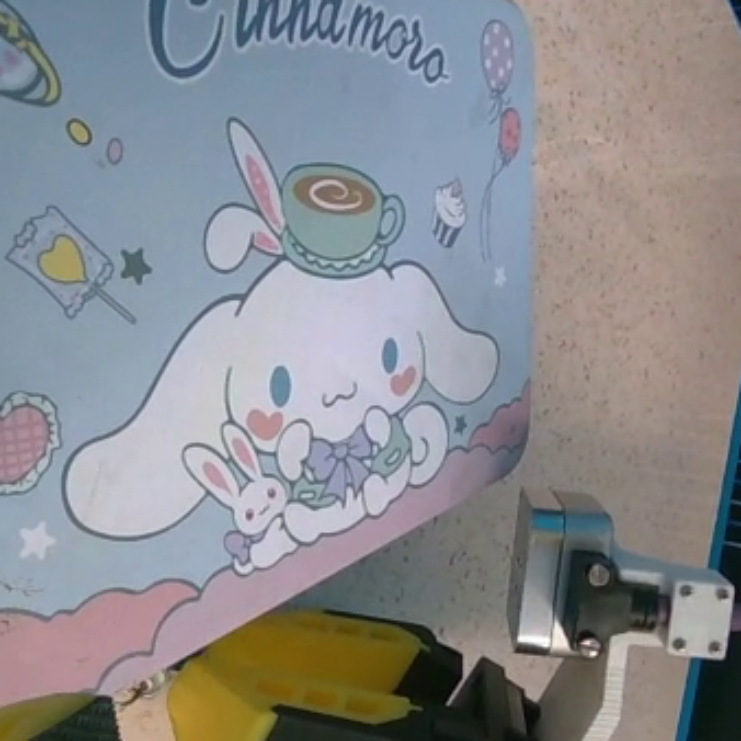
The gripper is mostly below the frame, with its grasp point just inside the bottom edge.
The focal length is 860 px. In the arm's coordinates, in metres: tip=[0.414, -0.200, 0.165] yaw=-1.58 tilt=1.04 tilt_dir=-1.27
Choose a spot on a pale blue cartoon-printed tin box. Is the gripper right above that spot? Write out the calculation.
Pale blue cartoon-printed tin box: at (139, 272)
Spot straight below the gripper: (49, 590)
Offset right in the picture ≈ 0.020 m
Offset up in the picture ≈ 0.049 m
Picture right, in the arm's axes = (cos(yaw), sin(yaw)) = (cos(-1.58), sin(-1.58)) = (-0.009, -1.000)
Picture up, in the arm's axes = (-sin(yaw), cos(yaw)) = (1.000, -0.009)
Move = offset right × picture right + offset up × picture up = 0.020 × (-0.009, -1.000) + 0.049 × (1.000, -0.009) = (0.049, -0.020) m
Goal = tip + move = (0.414, -0.200) + (0.049, -0.020) = (0.463, -0.220) m
Length of the move = √(0.049² + (-0.020)²) = 0.053 m
Lined up (within 0.02 m)? 0.053 ≥ 0.02, so no
